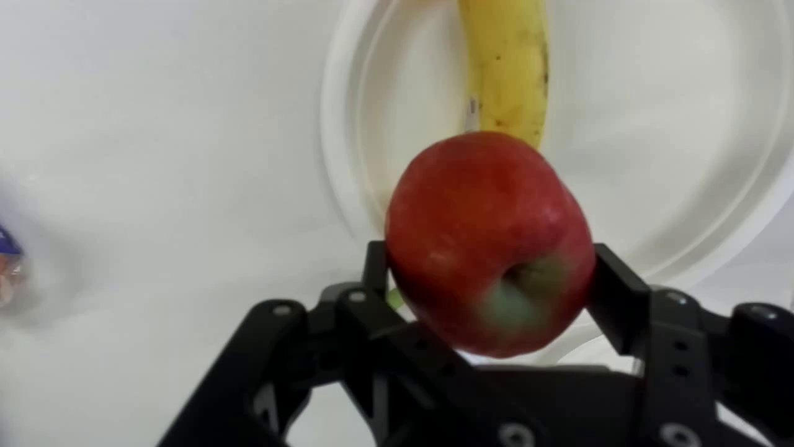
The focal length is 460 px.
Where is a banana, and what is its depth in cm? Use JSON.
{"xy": [508, 69], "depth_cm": 18.3}
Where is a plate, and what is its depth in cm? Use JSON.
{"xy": [657, 125], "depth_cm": 21.7}
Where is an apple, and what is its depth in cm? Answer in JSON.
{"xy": [481, 218], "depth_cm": 12.1}
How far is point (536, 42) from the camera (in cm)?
17.9
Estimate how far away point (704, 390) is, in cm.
8.1
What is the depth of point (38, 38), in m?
0.217
